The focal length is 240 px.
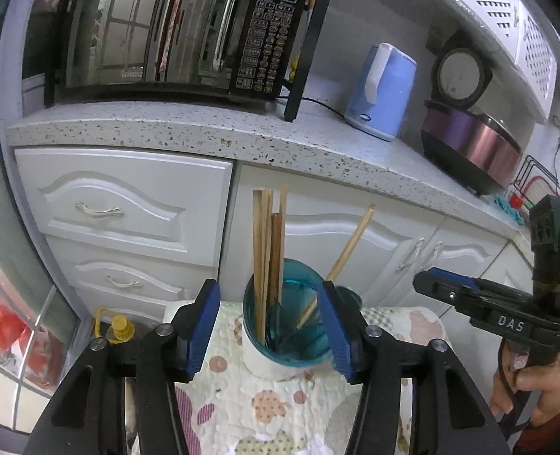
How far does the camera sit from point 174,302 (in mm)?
355

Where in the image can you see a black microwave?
[164,38]

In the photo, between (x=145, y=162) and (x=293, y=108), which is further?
(x=293, y=108)

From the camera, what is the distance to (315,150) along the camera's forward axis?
0.961 feet

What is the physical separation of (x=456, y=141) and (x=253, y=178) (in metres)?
0.55

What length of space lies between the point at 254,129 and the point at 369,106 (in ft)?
1.18

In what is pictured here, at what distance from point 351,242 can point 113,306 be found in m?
0.64

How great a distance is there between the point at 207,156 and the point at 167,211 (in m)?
0.11

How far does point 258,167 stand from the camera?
1.055ft

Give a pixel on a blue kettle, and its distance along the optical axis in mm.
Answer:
(381, 92), 452 mm

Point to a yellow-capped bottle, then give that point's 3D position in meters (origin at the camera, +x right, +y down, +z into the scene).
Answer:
(118, 326), at (-0.356, 0.221, 0.397)

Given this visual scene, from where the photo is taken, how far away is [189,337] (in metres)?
0.07

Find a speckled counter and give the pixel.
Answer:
(232, 133)

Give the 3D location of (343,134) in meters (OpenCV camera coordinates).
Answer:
(0.122, -0.177, 0.413)

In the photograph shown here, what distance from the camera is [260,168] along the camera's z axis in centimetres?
32.3

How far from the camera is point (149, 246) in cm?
37.3

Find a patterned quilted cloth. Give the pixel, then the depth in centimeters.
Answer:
(255, 412), 23.7 centimeters

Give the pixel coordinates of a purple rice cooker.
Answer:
(469, 141)

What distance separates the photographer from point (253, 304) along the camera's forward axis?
0.812 feet

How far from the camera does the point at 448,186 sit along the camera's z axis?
39.9 cm

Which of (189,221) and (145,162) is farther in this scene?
(189,221)

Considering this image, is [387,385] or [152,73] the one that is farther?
[152,73]

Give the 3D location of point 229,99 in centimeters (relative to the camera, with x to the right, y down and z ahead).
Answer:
(-9.1, -24.1, 38.8)
